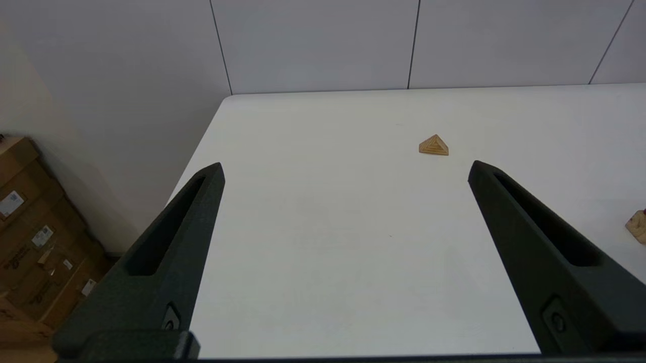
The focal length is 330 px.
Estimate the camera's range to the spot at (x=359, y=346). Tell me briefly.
It's about 12.2 in away.
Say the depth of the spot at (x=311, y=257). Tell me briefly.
15.3 in, roughly.
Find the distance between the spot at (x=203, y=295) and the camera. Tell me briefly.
The camera is 13.9 in from the spot at (x=203, y=295).
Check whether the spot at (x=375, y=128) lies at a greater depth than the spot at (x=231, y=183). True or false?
true
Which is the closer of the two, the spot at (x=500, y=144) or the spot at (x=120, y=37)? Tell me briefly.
I'd say the spot at (x=500, y=144).
